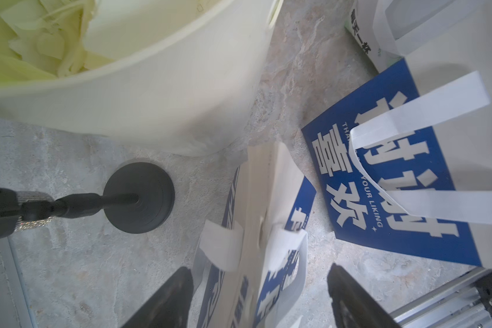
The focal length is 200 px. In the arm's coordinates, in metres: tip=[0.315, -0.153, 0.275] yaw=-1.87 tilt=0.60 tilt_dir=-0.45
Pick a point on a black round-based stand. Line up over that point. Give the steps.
Black round-based stand: pixel (139, 197)
Where the gripper would land: (262, 271)
Offset right in the picture ≈ -0.177 m
Offset up in the picture ≈ 0.023 m
Picture right, in the arm's axes = (cos(yaw), sin(yaw)) = (cos(-1.87), sin(-1.87)) = (-0.295, -0.956)
Picture up, in the arm's axes = (-sin(yaw), cos(yaw)) = (0.956, -0.295)
Move = offset right × picture right + offset up × picture up = -0.177 × (-0.295, -0.956) + 0.023 × (0.956, -0.295) = (0.074, 0.162) m
Target = tip + move = (0.315, -0.153) + (0.074, 0.162) = (0.389, 0.009) m
Length of the move = √(0.074² + 0.162²) = 0.178 m
Lined up before the move (within 0.02 m)? 0.178 ≥ 0.02, so no
